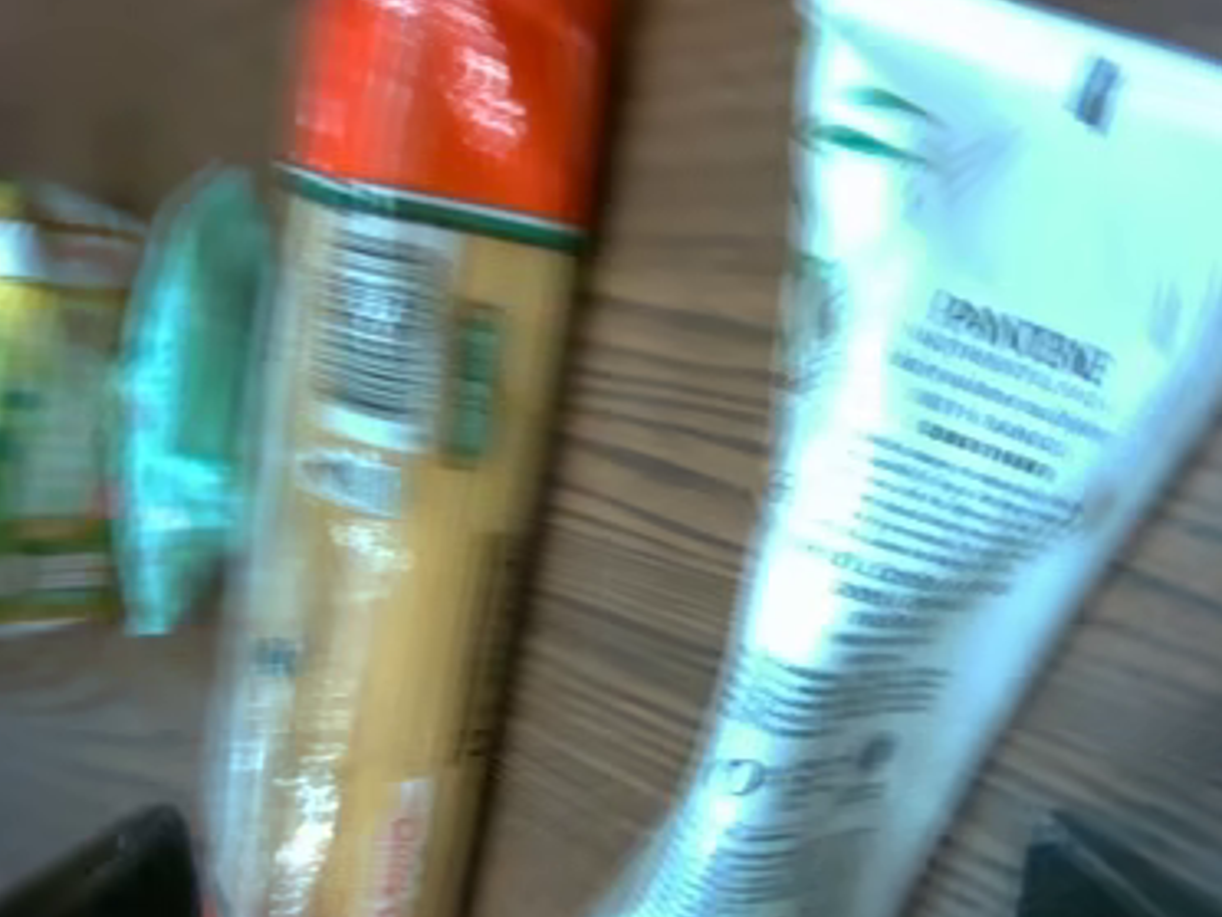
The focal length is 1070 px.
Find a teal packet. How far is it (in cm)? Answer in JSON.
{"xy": [205, 281], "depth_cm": 25.2}
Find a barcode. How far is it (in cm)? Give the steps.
Location: (382, 313)
Edge pixels: (373, 443), (385, 220)
Apparent span = √((385 − 373)² + (443 − 220)²) = 223 px
Physical span ≈ 4.4 cm
Distance = focal length × physical span ÷ apparent span = 1070 × 4.4 ÷ 223 = 21.1 cm
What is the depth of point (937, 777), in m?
0.168
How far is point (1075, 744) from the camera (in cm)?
17.0
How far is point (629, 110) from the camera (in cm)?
22.1
